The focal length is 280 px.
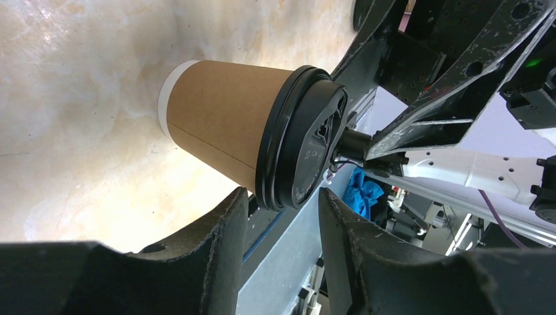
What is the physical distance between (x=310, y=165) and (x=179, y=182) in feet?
0.395

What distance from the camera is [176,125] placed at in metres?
0.176

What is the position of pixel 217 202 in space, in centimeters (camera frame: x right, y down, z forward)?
(-6.5, 4.5, 28.4)

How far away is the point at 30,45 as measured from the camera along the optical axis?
116mm

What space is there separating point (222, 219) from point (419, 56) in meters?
0.198

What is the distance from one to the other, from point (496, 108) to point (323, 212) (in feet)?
2.638

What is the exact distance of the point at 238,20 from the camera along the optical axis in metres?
0.221

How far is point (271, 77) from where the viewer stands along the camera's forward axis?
6.01 inches

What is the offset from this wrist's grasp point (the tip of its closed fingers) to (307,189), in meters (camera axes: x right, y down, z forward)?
(0.014, -0.001, 0.017)

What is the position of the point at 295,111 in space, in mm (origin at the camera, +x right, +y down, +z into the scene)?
(6, -23, 139)

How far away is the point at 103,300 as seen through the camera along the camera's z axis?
0.035m

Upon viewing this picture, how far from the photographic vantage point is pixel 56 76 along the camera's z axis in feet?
0.418

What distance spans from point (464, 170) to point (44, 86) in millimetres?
538

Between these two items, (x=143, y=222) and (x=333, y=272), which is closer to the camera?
(x=333, y=272)

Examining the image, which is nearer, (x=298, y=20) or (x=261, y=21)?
(x=261, y=21)

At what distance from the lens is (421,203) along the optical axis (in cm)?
136.9

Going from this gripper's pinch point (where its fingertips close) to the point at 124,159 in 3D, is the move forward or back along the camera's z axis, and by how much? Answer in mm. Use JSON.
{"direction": "forward", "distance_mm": 24}

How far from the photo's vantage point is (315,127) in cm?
14.2

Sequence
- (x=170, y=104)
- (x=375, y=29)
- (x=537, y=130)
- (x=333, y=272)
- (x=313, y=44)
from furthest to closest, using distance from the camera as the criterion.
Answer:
(x=313, y=44), (x=537, y=130), (x=375, y=29), (x=170, y=104), (x=333, y=272)

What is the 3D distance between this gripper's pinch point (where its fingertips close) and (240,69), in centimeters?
7.8

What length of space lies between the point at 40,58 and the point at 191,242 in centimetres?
11.1

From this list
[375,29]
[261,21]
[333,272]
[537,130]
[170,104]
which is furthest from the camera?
[537,130]

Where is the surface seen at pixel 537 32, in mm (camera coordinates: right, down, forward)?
(139, -68, 153)

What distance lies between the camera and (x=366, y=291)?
60 millimetres

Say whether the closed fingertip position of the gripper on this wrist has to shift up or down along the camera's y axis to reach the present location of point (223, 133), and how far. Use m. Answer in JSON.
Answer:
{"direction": "up", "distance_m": 0.032}

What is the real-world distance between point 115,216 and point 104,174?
0.033m

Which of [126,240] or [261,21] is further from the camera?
[261,21]
